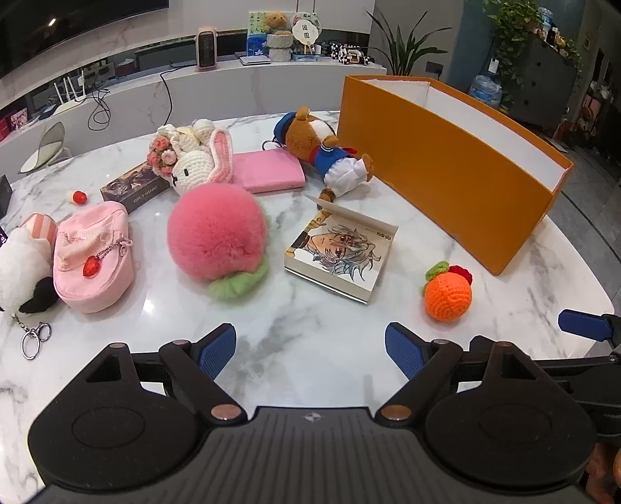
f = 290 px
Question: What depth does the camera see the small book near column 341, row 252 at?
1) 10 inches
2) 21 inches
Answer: 1

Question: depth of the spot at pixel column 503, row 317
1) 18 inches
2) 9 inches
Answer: 2

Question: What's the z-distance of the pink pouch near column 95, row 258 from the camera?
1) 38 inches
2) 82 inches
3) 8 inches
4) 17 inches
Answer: 3

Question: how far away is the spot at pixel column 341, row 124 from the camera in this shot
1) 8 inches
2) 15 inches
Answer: 2

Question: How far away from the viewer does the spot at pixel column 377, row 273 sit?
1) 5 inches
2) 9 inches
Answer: 2

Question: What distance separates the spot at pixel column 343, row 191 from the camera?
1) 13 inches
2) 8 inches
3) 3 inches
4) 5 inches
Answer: 1

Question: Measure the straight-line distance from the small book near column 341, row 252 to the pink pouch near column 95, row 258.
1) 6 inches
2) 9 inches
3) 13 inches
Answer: 2

